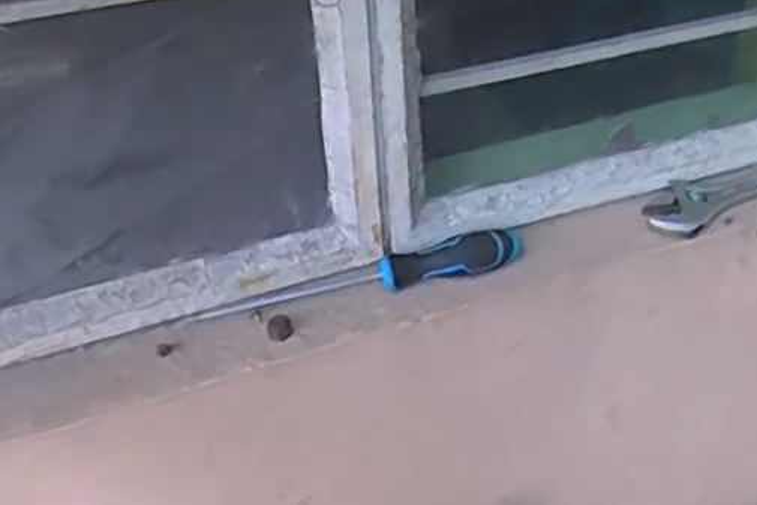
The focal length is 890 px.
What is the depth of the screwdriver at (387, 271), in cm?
68.2
